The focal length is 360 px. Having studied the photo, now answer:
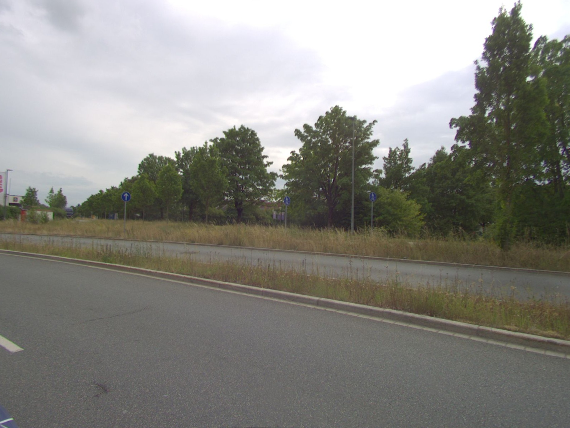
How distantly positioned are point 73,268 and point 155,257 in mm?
2556

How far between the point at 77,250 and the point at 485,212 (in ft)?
156

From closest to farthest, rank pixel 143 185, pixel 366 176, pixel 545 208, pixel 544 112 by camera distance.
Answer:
1. pixel 544 112
2. pixel 545 208
3. pixel 366 176
4. pixel 143 185

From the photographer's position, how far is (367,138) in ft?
92.4

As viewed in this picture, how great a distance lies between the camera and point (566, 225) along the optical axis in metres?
14.9

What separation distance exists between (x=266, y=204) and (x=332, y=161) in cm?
1408

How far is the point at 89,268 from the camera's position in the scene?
30.5 feet

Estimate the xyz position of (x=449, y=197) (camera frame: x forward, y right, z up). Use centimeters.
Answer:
(4677, 2082, 209)

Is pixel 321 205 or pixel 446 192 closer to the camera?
pixel 321 205

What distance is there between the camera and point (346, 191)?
25913mm

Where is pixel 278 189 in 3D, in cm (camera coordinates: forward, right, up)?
(3370, -61, 222)

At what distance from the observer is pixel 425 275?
925cm

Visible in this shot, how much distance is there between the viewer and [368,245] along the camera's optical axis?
1353 cm

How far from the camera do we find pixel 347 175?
1056 inches

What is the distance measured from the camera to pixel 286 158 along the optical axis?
91.3 ft

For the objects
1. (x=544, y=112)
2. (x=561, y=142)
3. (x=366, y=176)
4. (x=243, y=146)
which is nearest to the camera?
(x=544, y=112)

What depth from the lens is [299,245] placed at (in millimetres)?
14807

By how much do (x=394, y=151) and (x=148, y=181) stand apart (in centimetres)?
3443

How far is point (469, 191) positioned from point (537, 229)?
95.9 ft

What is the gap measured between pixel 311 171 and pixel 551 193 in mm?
16567

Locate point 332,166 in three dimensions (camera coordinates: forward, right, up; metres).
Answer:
(28.79, 3.81, 3.71)

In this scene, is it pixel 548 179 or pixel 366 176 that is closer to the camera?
pixel 548 179
